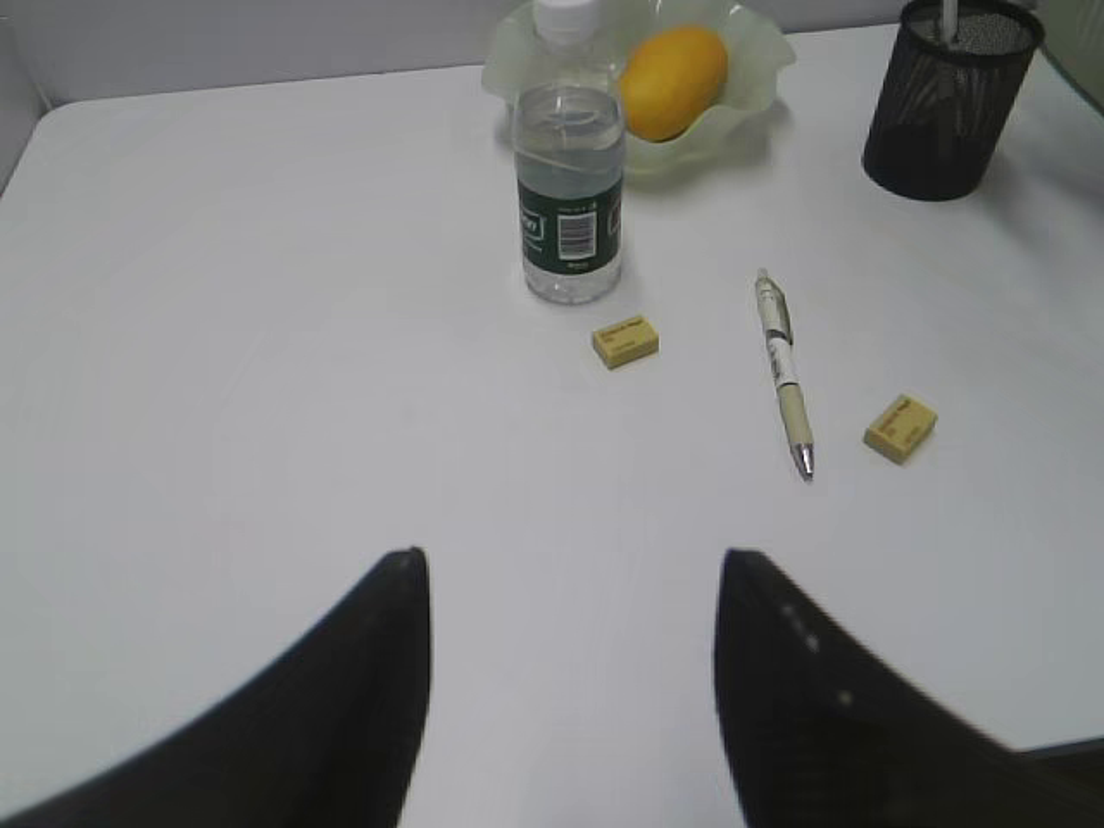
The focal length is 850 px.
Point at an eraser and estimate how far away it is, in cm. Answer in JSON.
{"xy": [903, 426], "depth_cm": 41.9}
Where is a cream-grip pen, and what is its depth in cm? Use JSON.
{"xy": [768, 294], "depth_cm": 48.9}
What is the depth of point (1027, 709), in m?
0.338
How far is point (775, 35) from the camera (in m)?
0.606
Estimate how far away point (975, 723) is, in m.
0.335
